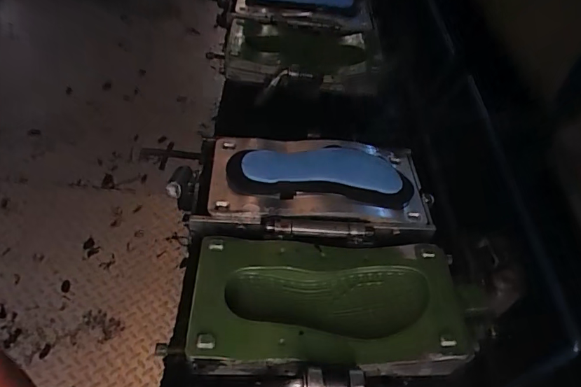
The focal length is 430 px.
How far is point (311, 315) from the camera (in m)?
0.54
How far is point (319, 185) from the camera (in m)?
0.64
